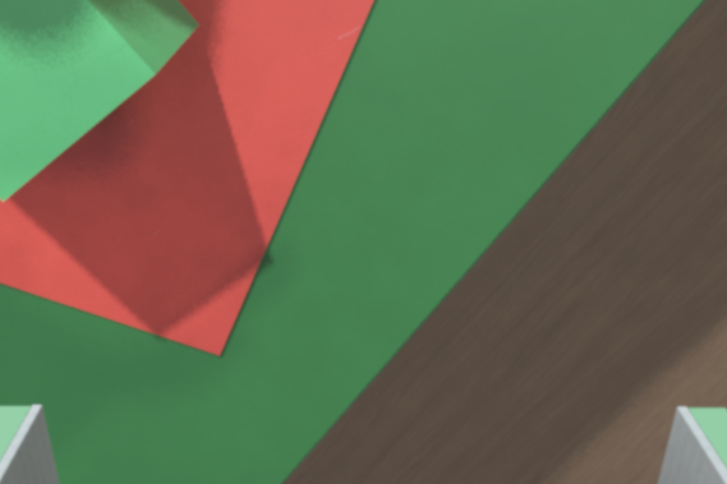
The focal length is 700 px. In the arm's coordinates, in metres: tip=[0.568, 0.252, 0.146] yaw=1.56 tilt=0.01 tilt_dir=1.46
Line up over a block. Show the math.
Block: pixel (33, 23)
Where the gripper would land: (343, 97)
Offset right in the image ≈ -0.075 m
Offset up in the image ≈ 0.038 m
Image right, in the arm's axes = (cos(yaw), sin(yaw)) = (cos(1.56), sin(1.56)) = (0.011, 1.000)
Image up, in the arm's axes = (-sin(yaw), cos(yaw)) = (-1.000, 0.011)
Move = offset right × image right + offset up × image up = -0.075 × (0.011, 1.000) + 0.038 × (-1.000, 0.011) = (-0.039, -0.075) m
Target = tip + move = (0.568, 0.252) + (-0.039, -0.075) = (0.529, 0.177) m
Length of the move = √((-0.039)² + (-0.075)²) = 0.085 m
Lined up before moving (within 0.02 m)? 0.085 ≥ 0.02, so no
